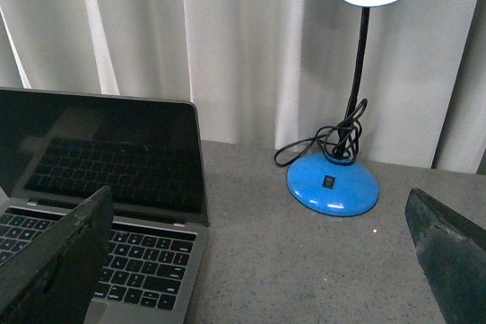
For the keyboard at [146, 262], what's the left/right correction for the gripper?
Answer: 4.0 inches to the left.
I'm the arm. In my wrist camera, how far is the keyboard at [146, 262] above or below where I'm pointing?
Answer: You need 11.7 inches down.
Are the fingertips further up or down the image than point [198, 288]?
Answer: The fingertips are further up in the image.
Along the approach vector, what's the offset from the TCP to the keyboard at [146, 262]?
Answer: 8.1 inches from the fingertips.
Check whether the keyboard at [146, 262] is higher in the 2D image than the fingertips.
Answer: No.
